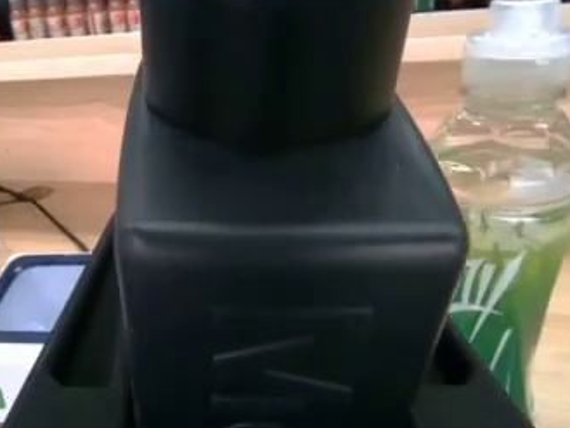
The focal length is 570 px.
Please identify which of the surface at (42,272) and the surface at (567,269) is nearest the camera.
Of the surface at (42,272) and the surface at (567,269), the lower depth value goes to the surface at (42,272).

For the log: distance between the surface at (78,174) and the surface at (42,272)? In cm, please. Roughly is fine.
The distance of the surface at (78,174) from the surface at (42,272) is about 34 centimeters.

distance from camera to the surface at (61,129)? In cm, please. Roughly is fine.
The camera sees the surface at (61,129) at a depth of 69 centimeters.

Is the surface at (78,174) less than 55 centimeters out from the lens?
no

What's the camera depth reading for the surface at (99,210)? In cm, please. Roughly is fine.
The surface at (99,210) has a depth from the camera of 63 centimeters.

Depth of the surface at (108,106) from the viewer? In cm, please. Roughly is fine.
In camera coordinates, the surface at (108,106) has a depth of 66 centimeters.

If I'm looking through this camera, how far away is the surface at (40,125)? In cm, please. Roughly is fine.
Relative to the camera, the surface at (40,125) sits at a depth of 69 centimeters.

